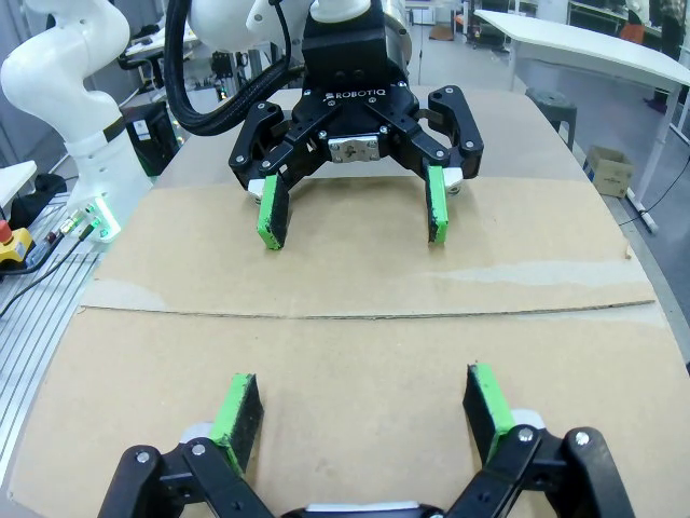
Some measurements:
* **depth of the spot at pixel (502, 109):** 0.59 m
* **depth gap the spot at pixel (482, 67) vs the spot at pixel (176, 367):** 3.22 m
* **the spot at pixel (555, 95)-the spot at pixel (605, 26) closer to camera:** the spot at pixel (555, 95)
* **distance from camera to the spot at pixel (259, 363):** 0.16 m
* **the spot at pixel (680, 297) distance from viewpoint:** 1.24 m
